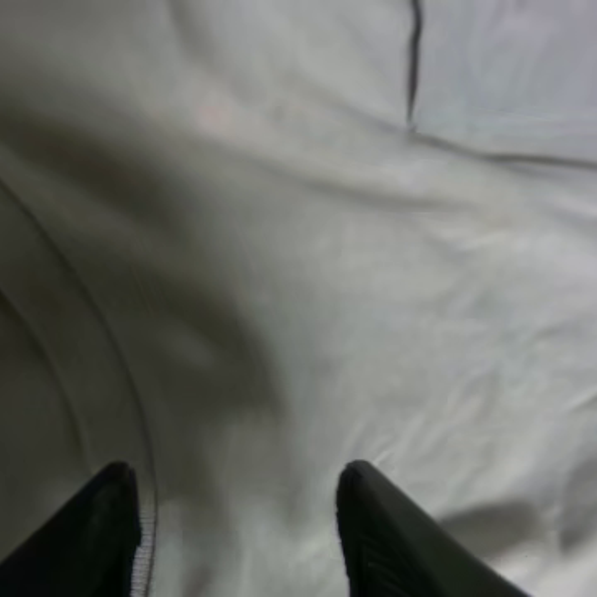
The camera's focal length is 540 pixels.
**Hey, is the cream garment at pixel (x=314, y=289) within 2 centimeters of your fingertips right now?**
No

